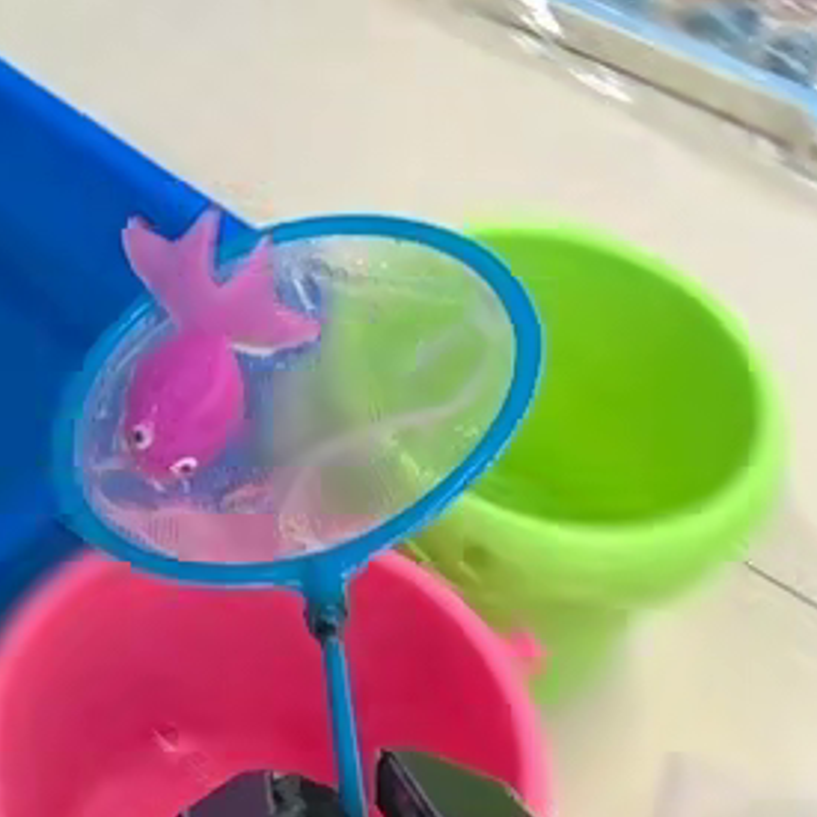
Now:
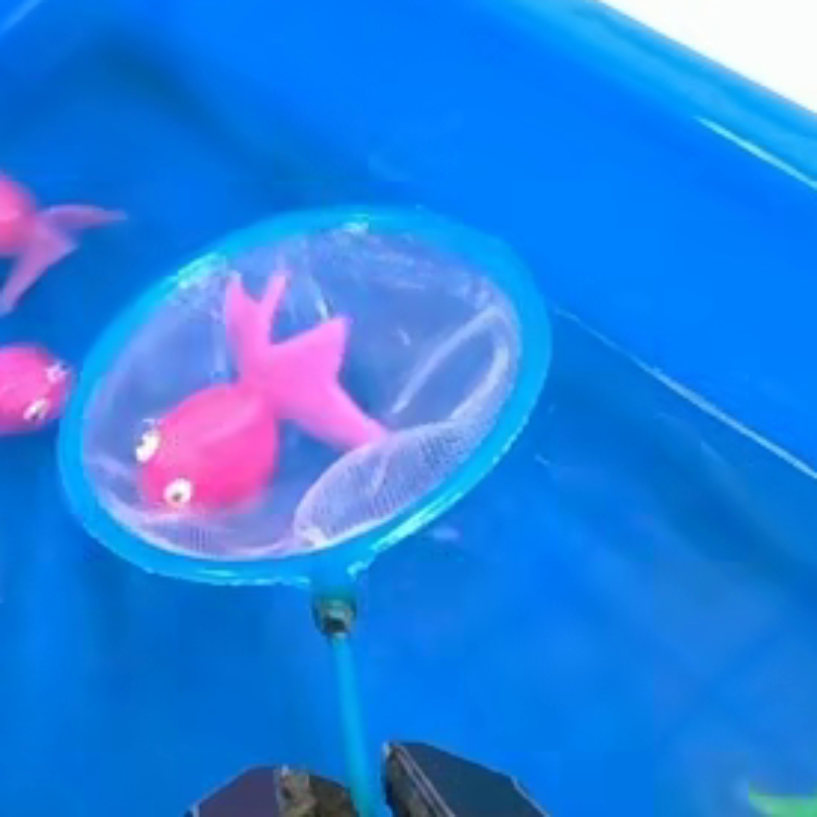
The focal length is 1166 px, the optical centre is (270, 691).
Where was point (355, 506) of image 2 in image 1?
moved
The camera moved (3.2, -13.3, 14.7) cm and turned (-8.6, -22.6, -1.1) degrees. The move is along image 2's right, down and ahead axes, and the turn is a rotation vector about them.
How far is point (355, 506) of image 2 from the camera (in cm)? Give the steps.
Same point in image 1: it moved, so can't triangulate
Depth by eye: about 15.9 cm
